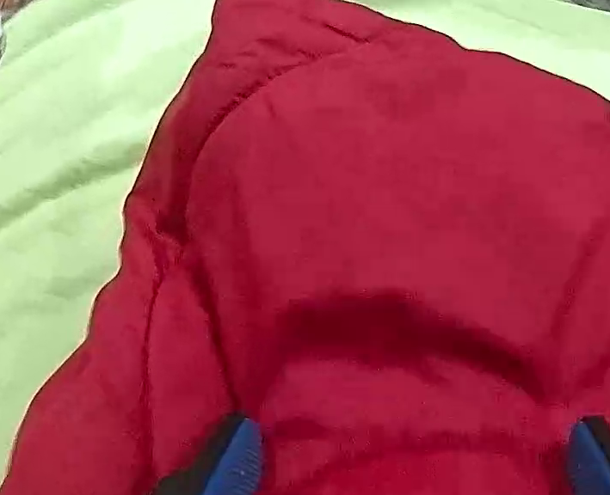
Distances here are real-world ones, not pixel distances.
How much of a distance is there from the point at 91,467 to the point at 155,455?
0.015 meters

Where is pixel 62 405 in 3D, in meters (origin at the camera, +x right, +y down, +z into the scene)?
(-0.057, 0.034, 0.110)

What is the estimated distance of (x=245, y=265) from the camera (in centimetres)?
11.3

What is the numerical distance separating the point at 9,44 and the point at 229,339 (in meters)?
0.331

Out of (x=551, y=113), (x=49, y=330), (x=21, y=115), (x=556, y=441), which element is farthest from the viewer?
(x=21, y=115)

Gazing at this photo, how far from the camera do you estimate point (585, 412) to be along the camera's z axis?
0.330 feet

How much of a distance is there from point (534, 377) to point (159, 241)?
0.317 feet

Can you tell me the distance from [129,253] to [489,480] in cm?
10.3

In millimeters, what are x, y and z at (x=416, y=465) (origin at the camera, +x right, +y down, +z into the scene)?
(21, 44, 98)

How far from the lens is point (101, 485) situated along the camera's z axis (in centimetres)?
9.8

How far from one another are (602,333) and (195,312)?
0.094 metres

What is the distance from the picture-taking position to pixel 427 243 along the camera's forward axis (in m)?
0.110

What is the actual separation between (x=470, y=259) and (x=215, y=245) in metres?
0.056

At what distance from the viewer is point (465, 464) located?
0.097m

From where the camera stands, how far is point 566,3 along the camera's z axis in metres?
0.341

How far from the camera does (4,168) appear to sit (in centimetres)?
26.3

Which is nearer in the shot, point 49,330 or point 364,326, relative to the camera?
point 364,326

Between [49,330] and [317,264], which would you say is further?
[49,330]

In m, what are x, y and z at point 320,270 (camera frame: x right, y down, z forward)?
(0.003, 0.005, 0.108)

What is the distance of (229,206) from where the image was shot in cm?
11.9

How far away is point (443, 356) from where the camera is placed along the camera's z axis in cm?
10.6

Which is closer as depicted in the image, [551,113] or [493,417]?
[493,417]

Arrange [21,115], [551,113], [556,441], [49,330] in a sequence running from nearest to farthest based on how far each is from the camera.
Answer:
[556,441]
[551,113]
[49,330]
[21,115]
